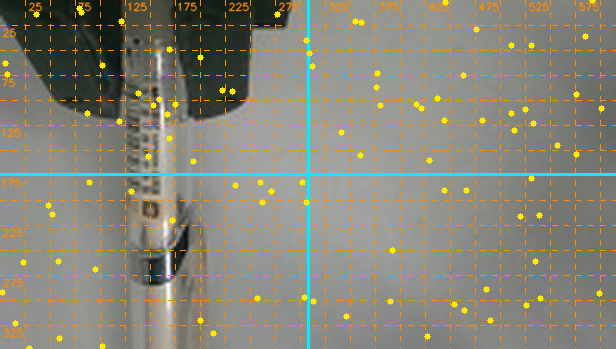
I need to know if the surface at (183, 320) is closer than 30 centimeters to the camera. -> yes
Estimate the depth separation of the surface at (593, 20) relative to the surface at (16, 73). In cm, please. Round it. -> The camera's distance to the surface at (593, 20) is greater than its distance to the surface at (16, 73) by 7 centimeters.
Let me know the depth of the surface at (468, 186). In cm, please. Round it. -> From the lens, the surface at (468, 186) is about 18 centimeters away.
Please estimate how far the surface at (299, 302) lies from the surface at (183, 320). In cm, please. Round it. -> distance from the surface at (299, 302) to the surface at (183, 320) is roughly 5 centimeters
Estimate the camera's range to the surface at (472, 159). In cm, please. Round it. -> The scene depth at the surface at (472, 159) is 17 centimeters.
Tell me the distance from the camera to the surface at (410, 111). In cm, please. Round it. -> From the viewpoint of this photo, the surface at (410, 111) is 16 centimeters away.
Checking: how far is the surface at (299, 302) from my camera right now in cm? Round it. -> The distance from the camera to the surface at (299, 302) is 16 centimeters.
